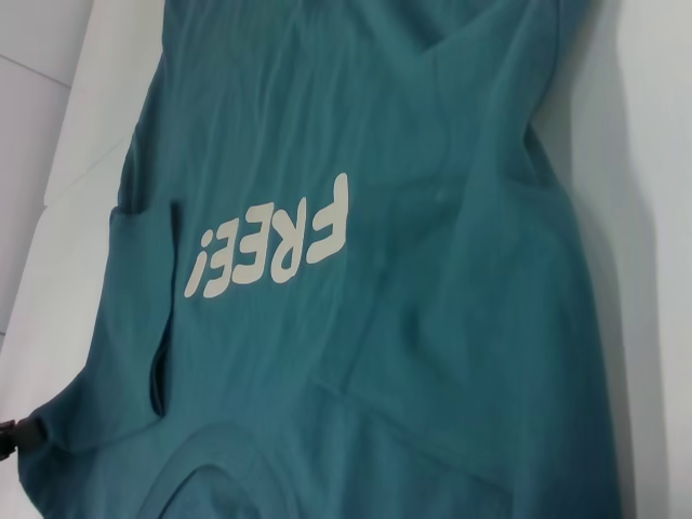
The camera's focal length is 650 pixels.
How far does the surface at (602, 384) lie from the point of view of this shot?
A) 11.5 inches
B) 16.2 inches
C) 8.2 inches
C) 8.2 inches
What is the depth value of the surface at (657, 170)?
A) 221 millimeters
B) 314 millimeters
A) 221 millimeters
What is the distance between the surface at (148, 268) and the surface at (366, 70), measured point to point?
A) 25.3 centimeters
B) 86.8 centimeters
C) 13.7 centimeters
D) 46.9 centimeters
A) 25.3 centimeters
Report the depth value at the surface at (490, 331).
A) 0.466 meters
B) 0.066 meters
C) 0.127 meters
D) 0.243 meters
D) 0.243 meters
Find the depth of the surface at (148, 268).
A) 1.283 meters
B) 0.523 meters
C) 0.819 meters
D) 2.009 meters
B) 0.523 meters
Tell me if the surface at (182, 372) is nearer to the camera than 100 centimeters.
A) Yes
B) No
A) Yes
